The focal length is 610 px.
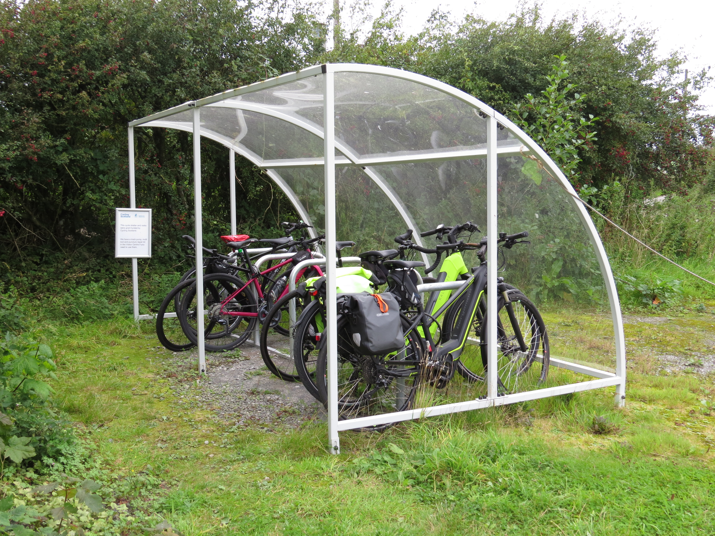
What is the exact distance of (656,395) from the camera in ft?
14.0

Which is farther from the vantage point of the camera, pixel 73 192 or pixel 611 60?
pixel 611 60

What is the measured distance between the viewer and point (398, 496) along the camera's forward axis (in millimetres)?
2688

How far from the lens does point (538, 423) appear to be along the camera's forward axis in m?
3.64

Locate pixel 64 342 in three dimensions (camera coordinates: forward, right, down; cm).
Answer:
(534, -256, 65)

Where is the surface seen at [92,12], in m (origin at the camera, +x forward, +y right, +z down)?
(6.64, -2.88, -2.78)

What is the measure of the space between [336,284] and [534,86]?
24.8 feet

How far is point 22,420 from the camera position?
2762mm

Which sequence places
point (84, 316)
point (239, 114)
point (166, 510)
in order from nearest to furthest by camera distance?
point (166, 510), point (239, 114), point (84, 316)

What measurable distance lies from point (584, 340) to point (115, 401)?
3.09 m

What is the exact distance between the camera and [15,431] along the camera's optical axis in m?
2.71

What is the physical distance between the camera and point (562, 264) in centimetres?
398

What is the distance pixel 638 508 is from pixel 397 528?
1.04 metres

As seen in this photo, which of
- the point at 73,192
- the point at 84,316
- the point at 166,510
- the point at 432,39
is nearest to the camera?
the point at 166,510

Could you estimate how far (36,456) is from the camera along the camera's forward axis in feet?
9.04

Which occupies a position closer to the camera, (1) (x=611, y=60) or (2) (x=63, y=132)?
(2) (x=63, y=132)

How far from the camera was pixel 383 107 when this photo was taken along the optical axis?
3.75 m

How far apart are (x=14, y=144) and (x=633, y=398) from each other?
6.03m

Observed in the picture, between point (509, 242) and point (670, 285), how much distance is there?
4.81 m

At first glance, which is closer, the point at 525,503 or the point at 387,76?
the point at 525,503

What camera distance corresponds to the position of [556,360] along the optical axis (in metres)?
4.17

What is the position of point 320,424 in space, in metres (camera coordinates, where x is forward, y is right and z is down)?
(3.45, -0.21, 0.88)

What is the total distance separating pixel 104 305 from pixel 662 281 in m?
6.65
